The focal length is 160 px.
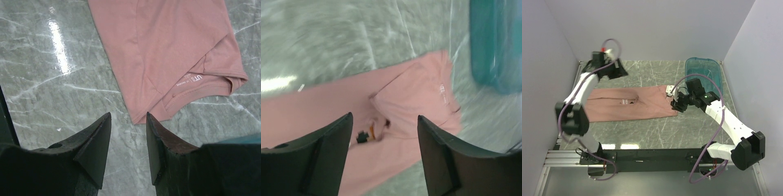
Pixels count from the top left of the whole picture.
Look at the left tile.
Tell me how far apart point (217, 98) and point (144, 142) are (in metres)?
0.173

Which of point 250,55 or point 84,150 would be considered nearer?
point 84,150

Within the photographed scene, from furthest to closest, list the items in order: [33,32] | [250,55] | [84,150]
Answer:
[250,55], [33,32], [84,150]

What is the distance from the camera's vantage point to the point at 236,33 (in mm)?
322

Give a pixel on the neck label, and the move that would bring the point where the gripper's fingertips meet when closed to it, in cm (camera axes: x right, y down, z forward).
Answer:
(189, 79), offset (11.5, -5.2, 16.3)

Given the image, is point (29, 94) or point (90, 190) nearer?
point (90, 190)

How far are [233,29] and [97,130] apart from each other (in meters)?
0.351

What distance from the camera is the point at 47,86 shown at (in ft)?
0.938

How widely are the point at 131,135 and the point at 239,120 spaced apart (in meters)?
0.229

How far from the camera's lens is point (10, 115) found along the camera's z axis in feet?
0.923

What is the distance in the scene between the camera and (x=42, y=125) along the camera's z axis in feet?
0.947

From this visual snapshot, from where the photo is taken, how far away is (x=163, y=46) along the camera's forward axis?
29.9cm

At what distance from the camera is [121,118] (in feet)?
1.000

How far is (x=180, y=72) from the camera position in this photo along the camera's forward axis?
30.6cm

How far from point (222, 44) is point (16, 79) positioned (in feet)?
1.271

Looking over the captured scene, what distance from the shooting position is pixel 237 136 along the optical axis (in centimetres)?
33.7

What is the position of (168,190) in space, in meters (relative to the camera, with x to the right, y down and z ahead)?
(0.014, 0.039, 0.066)

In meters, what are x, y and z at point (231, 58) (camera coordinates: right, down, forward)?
(0.192, -0.076, 0.312)
